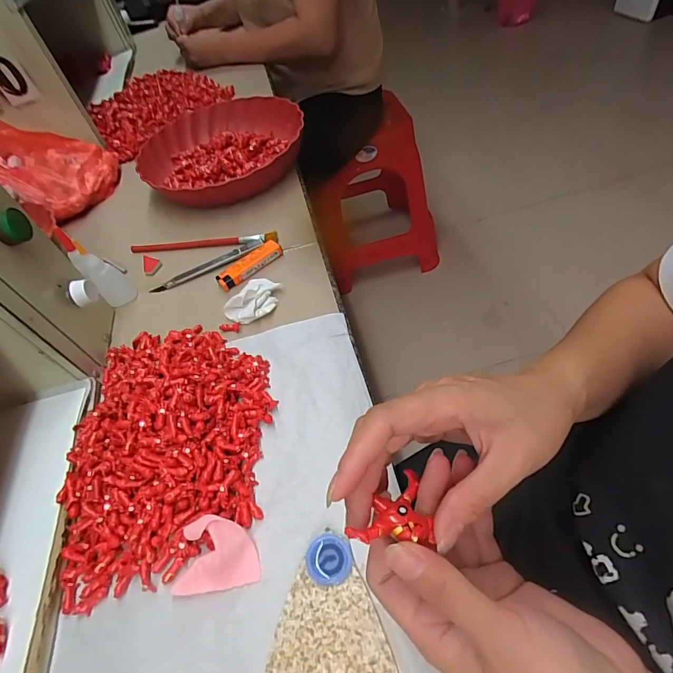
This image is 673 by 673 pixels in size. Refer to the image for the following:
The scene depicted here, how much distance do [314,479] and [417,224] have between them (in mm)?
1197

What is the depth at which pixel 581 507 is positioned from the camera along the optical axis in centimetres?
25.7

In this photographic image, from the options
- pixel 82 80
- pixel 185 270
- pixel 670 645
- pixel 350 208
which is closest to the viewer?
pixel 670 645

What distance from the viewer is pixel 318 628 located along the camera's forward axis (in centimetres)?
25.3

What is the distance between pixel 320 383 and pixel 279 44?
2.572 ft

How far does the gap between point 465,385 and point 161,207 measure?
0.536 meters

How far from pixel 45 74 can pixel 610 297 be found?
2.563 feet

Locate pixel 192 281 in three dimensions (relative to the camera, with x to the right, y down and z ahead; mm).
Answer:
(-168, -64, 483)

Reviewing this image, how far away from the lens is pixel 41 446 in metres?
0.352

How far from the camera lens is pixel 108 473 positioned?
0.317 meters

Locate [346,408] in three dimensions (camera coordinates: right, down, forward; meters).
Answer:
(0.008, 0.060, 0.347)

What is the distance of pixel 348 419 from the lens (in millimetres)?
341

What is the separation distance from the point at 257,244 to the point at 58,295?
0.211 metres

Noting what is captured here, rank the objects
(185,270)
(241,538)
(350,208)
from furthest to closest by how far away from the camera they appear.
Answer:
(350,208) > (185,270) > (241,538)

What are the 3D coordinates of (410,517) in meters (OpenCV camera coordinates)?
(0.034, 0.083, 0.190)

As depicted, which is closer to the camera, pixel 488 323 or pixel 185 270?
pixel 185 270

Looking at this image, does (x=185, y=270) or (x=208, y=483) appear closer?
(x=208, y=483)

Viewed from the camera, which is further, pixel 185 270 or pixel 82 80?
pixel 82 80

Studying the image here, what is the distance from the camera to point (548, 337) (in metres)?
1.790

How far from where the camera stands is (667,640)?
20.7 cm

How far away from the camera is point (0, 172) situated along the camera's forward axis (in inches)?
22.11

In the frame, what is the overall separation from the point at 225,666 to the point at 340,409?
0.604 feet

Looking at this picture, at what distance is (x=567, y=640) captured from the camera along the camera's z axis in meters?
0.163
